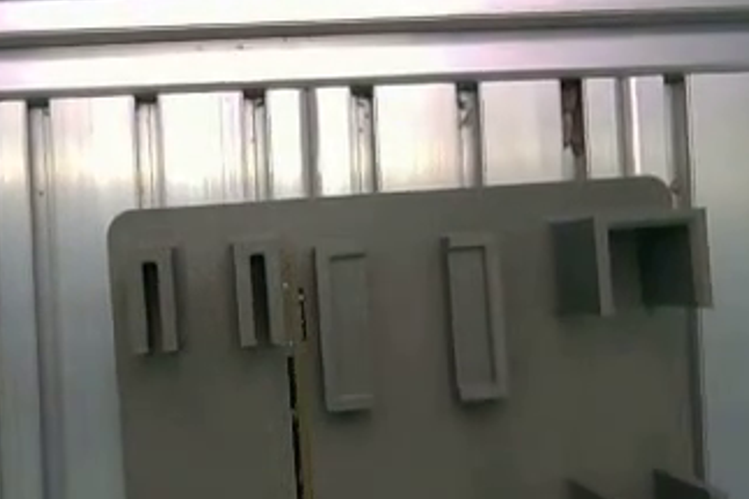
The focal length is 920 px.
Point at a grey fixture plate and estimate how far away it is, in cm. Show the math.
Location: (471, 398)
Endpoints: (126, 444), (694, 444)
Size in pixels = 694 − 126 = 568 px
True size ≈ 20.9 cm
Distance = focal length × true size / size in pixels = 920 × 20.9 / 568 = 33.9 cm
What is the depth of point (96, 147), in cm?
33.9
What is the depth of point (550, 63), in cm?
34.5
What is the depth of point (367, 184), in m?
0.343
